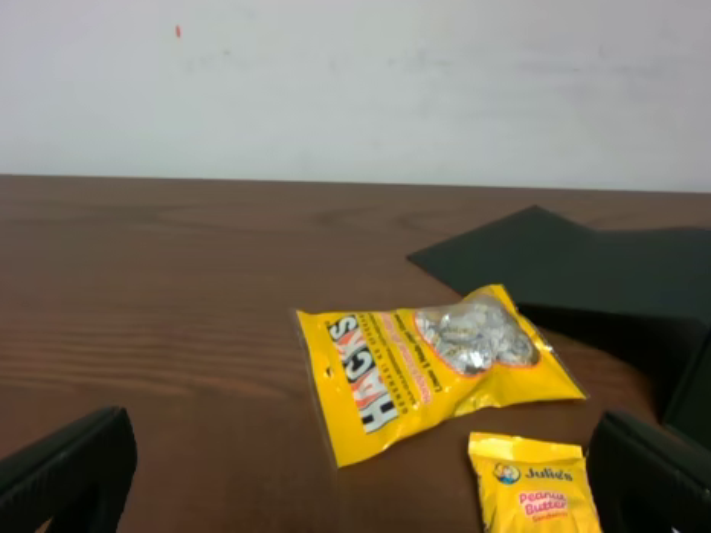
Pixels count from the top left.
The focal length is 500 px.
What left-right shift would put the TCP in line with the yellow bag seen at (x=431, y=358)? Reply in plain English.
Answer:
For the fingers to line up with the yellow bag, the hand should shift 4.5 cm right.
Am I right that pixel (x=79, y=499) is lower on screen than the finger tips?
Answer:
Yes.
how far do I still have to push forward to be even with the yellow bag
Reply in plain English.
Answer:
Moving straight along its axis, the tool tip reaches the level of the yellow bag after 17.7 cm.
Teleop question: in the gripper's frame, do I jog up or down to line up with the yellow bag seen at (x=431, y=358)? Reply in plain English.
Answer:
To aim directly at the yellow bag seen at (x=431, y=358), the end effector must shift, in its own frame, down.
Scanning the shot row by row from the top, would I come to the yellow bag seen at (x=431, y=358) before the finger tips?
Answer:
Yes.
